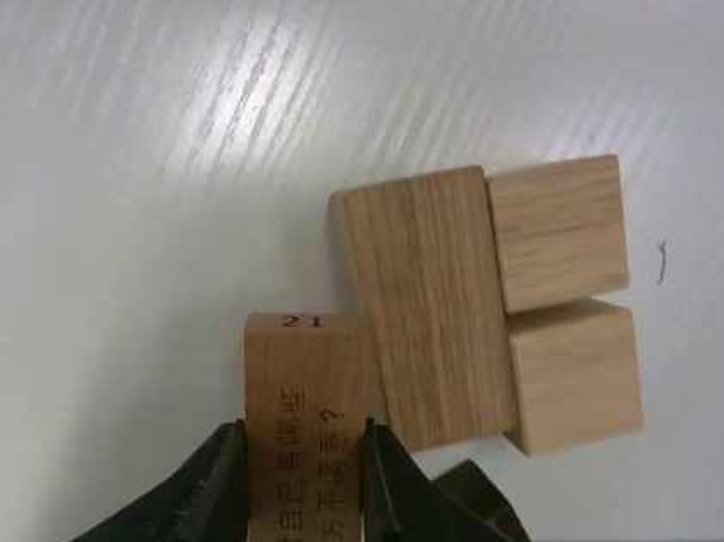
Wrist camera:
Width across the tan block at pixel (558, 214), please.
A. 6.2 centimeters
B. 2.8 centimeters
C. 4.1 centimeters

B.

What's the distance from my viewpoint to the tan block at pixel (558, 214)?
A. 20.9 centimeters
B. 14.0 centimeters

B.

